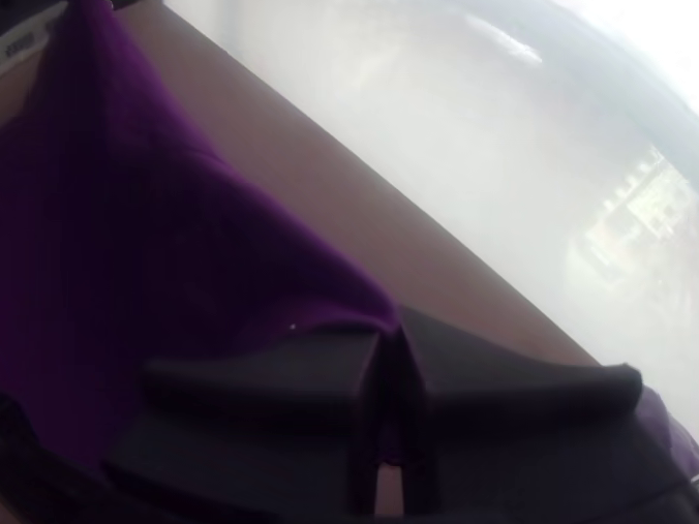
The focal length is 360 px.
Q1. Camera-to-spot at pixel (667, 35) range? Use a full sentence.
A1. Looking through the camera, the spot at pixel (667, 35) is about 16.2 cm away.

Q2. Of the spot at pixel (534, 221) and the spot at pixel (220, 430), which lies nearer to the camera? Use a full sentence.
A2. In the depth comparison of the spot at pixel (534, 221) and the spot at pixel (220, 430), the closer one is the spot at pixel (220, 430).

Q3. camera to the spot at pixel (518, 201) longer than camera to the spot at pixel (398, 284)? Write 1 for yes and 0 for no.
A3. 1

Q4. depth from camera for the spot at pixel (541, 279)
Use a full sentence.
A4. The spot at pixel (541, 279) appears at a camera distance of 41.0 cm.

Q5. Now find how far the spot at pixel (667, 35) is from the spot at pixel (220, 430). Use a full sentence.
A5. The distance of the spot at pixel (220, 430) from the spot at pixel (667, 35) is about 37.7 cm.

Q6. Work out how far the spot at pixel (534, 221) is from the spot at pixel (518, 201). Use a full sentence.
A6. The spot at pixel (534, 221) and the spot at pixel (518, 201) are 3.2 cm apart.

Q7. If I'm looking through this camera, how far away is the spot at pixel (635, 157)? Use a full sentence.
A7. The z-distance from the camera to the spot at pixel (635, 157) is 25.7 cm.

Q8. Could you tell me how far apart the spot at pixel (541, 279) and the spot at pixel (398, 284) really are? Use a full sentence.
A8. A straight line from the spot at pixel (541, 279) to the spot at pixel (398, 284) would be 23.3 cm long.

